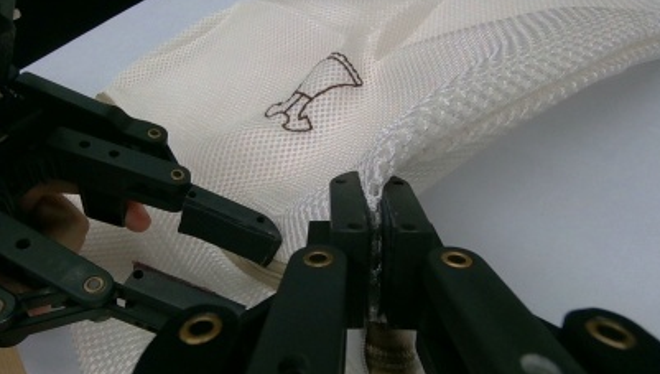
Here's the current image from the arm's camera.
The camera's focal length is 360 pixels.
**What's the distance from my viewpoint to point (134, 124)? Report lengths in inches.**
5.9

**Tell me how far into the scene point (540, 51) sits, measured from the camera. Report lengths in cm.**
14.3

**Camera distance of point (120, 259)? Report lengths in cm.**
18.4

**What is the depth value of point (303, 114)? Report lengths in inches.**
9.9

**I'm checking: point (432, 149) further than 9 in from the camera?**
No.

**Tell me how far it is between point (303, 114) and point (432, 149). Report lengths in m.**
0.137

